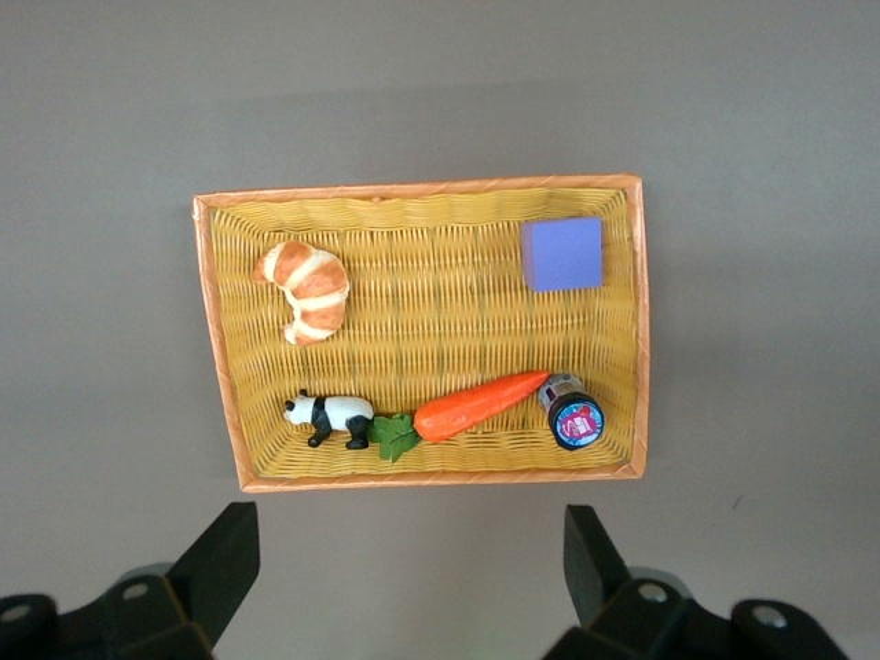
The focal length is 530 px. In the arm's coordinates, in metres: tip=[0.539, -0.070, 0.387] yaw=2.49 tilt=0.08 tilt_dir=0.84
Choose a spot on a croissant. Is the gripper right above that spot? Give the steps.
Croissant: pixel (310, 275)
Where the gripper would land: (436, 335)
Gap right in the picture ≈ -0.113 m
Gap up in the picture ≈ 0.066 m
Picture right, in the arm's axes = (cos(yaw), sin(yaw)) = (cos(2.49), sin(2.49)) = (-0.795, 0.606)
Picture up, in the arm's axes = (-sin(yaw), cos(yaw)) = (-0.606, -0.795)
Move = gap right × picture right + gap up × picture up = -0.113 × (-0.795, 0.606) + 0.066 × (-0.606, -0.795) = (0.050, -0.121) m
Goal = tip + move = (0.539, -0.070) + (0.050, -0.121) = (0.589, -0.191) m
Length of the move = √(0.050² + (-0.121)²) = 0.131 m
Lined up (within 0.02 m)? 0.131 ≥ 0.02, so no
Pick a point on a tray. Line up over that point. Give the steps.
Tray: pixel (444, 316)
Where the gripper would land: (436, 335)
Gap right in the picture ≈ 0.008 m
Gap up in the picture ≈ 0.019 m
Picture right, in the arm's axes = (cos(yaw), sin(yaw)) = (cos(2.49), sin(2.49)) = (-0.795, 0.606)
Picture up, in the arm's axes = (-sin(yaw), cos(yaw)) = (-0.606, -0.795)
Move = gap right × picture right + gap up × picture up = 0.008 × (-0.795, 0.606) + 0.019 × (-0.606, -0.795) = (-0.018, -0.010) m
Goal = tip + move = (0.539, -0.070) + (-0.018, -0.010) = (0.521, -0.080) m
Length of the move = √((-0.018)² + (-0.010)²) = 0.021 m
Lined up already (within 0.02 m)? 0.021 ≥ 0.02, so no
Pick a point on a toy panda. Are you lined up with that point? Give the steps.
Toy panda: pixel (327, 413)
Where the gripper would land: (436, 335)
Gap right in the picture ≈ -0.110 m
Gap up in the picture ≈ -0.071 m
Picture right, in the arm's axes = (cos(yaw), sin(yaw)) = (cos(2.49), sin(2.49)) = (-0.795, 0.606)
Picture up, in the arm's axes = (-sin(yaw), cos(yaw)) = (-0.606, -0.795)
Move = gap right × picture right + gap up × picture up = -0.110 × (-0.795, 0.606) + (-0.071) × (-0.606, -0.795) = (0.130, -0.010) m
Goal = tip + move = (0.539, -0.070) + (0.130, -0.010) = (0.669, -0.080) m
Length of the move = √(0.130² + (-0.010)²) = 0.130 m
Lined up (within 0.02 m)? 0.130 ≥ 0.02, so no
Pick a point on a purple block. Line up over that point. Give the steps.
Purple block: pixel (560, 248)
Where the gripper would land: (436, 335)
Gap right in the picture ≈ 0.112 m
Gap up in the picture ≈ 0.086 m
Picture right, in the arm's axes = (cos(yaw), sin(yaw)) = (cos(2.49), sin(2.49)) = (-0.795, 0.606)
Picture up, in the arm's axes = (-sin(yaw), cos(yaw)) = (-0.606, -0.795)
Move = gap right × picture right + gap up × picture up = 0.112 × (-0.795, 0.606) + 0.086 × (-0.606, -0.795) = (-0.141, 0.000) m
Goal = tip + move = (0.539, -0.070) + (-0.141, 0.000) = (0.398, -0.070) m
Length of the move = √((-0.141)² + 0.000²) = 0.141 m
Lined up already (within 0.02 m)? 0.141 ≥ 0.02, so no
